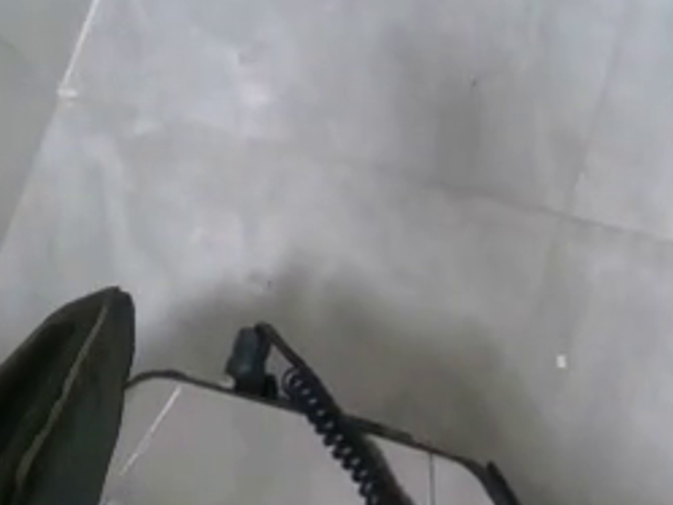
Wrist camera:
The point at x=114, y=90 and the point at x=512, y=171: which is further from the camera?
the point at x=114, y=90
For this image, determine the depth of the point at x=477, y=25.
88.0 centimetres
what is distance between the point at x=652, y=155 and the point at x=477, y=25
21.7 centimetres
Quick one: the point at x=50, y=206 nearer the lens than the point at x=652, y=155?
no
Is the point at x=82, y=190 more remote from the camera than the point at x=647, y=133?
yes
